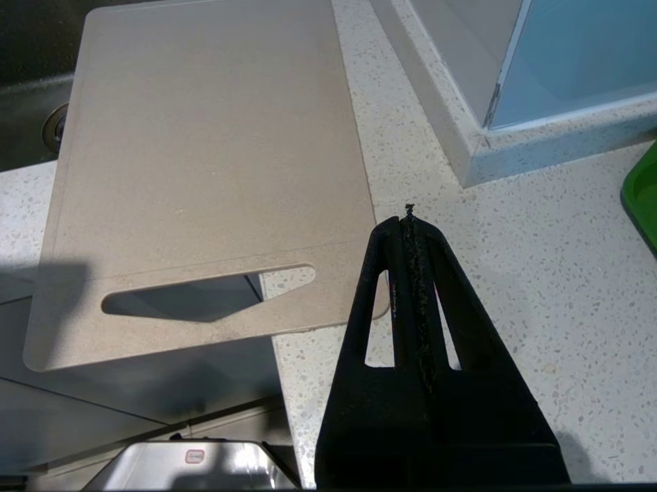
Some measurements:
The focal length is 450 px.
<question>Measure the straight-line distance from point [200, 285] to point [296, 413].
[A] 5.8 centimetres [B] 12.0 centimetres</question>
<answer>[B]</answer>
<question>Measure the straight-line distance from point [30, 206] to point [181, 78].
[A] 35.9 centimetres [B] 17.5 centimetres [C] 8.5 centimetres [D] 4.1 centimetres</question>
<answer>[B]</answer>
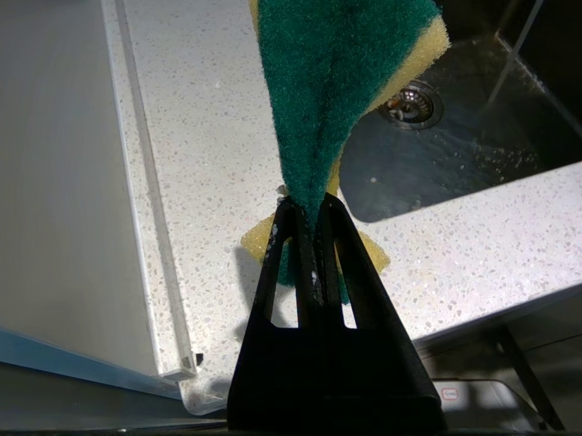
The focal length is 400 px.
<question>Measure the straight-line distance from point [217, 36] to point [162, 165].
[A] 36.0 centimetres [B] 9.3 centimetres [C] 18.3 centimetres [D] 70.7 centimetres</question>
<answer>[C]</answer>
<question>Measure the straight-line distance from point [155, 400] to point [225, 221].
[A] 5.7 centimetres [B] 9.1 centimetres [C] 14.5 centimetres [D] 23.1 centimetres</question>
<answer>[C]</answer>
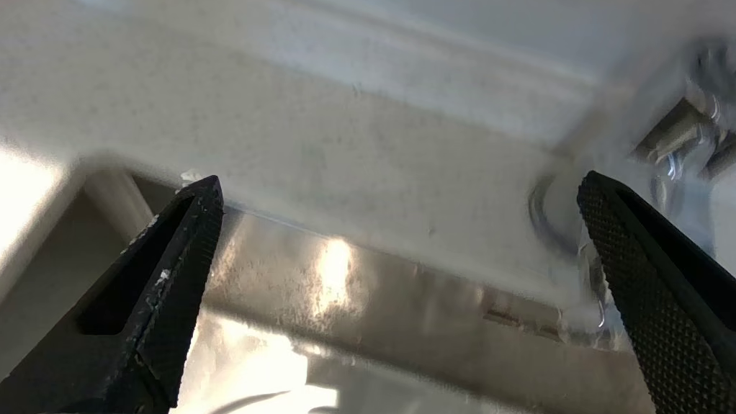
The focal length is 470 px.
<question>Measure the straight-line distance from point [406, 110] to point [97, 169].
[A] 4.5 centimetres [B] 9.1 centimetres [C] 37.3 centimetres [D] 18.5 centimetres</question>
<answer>[D]</answer>
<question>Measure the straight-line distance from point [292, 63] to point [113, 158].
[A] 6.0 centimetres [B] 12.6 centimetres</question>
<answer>[B]</answer>
